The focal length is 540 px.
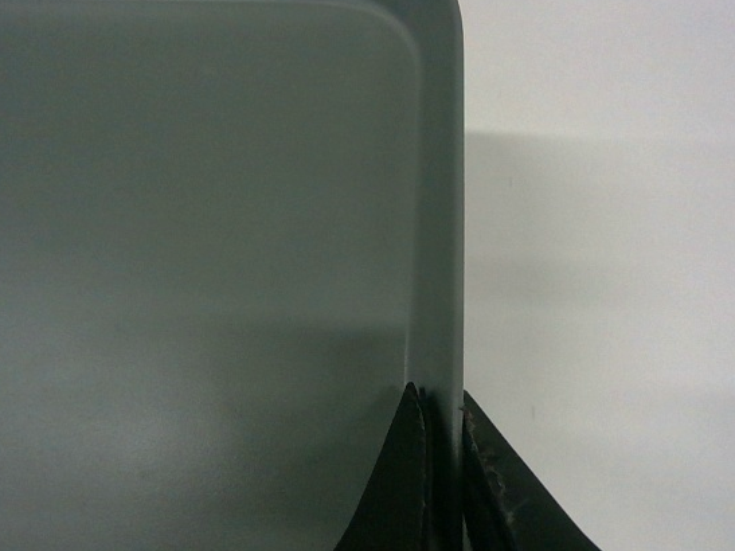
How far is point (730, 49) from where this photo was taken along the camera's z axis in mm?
234

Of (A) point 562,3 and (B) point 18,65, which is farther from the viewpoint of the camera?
(A) point 562,3

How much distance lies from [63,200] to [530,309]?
14.8 cm

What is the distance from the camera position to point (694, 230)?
0.201 m

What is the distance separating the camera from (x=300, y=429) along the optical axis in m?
0.104

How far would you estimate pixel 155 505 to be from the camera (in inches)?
3.96

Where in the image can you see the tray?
(186, 219)

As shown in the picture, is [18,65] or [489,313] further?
[489,313]

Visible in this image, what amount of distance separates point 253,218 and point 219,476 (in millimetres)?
54

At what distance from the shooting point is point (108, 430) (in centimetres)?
10.6

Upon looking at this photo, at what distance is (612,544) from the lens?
0.151 meters

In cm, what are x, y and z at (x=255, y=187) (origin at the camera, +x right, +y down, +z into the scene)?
(-2.5, -2.0, 12.4)

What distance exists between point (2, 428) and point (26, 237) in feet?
0.135

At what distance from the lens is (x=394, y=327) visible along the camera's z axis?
0.365ft

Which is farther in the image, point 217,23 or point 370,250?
point 217,23

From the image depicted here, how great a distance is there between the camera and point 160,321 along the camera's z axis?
113mm

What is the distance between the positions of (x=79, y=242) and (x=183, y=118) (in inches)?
1.50

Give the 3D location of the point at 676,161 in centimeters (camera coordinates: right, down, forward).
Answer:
(12.4, -4.6, 21.3)
